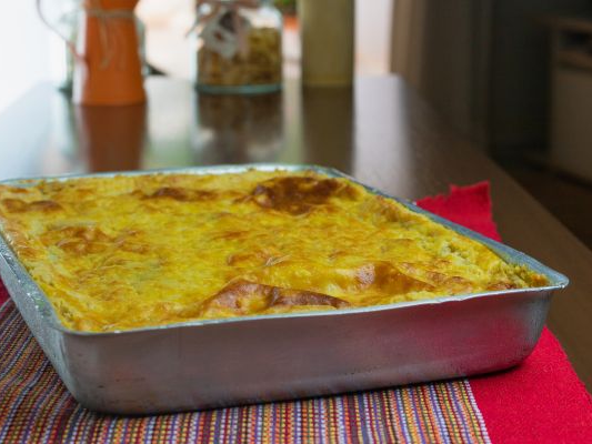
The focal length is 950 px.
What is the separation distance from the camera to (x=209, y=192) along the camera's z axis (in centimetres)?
100

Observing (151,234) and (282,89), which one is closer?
(151,234)

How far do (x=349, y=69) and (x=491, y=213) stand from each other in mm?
1084

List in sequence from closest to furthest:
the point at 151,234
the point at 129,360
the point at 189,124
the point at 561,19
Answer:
the point at 129,360
the point at 151,234
the point at 189,124
the point at 561,19

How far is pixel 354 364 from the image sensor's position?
0.65m

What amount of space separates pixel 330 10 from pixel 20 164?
89cm

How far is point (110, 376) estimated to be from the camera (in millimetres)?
598

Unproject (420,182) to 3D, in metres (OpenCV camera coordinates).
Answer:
(0.17, -0.05, 1.32)

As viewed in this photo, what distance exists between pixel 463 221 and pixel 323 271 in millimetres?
409

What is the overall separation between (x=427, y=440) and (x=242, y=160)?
0.93m

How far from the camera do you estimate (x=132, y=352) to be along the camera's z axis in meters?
0.59

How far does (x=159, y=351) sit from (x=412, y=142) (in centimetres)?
107

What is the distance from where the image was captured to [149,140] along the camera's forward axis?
1.62m

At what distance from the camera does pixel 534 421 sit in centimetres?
64

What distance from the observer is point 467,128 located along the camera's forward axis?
4.20 metres

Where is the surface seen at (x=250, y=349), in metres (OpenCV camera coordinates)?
(-0.03, 0.08, 0.61)

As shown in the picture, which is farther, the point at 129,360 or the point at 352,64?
the point at 352,64

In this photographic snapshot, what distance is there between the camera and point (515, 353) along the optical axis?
695 millimetres

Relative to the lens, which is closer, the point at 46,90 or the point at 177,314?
the point at 177,314

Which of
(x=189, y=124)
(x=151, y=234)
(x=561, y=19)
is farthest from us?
(x=561, y=19)

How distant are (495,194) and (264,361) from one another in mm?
712

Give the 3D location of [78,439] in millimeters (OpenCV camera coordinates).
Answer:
(-139, 139, 610)

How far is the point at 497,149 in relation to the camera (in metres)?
4.38
